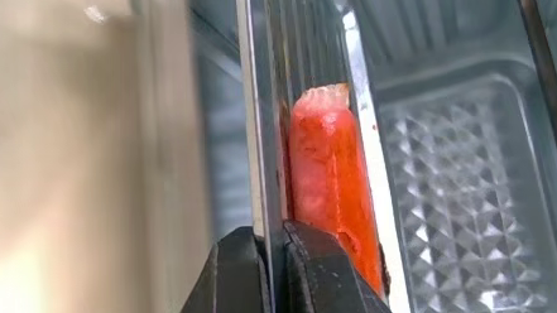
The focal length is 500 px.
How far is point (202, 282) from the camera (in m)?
0.076
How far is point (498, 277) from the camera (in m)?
0.263
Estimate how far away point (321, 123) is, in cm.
10.9
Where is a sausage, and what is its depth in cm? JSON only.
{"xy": [327, 162], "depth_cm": 10.6}
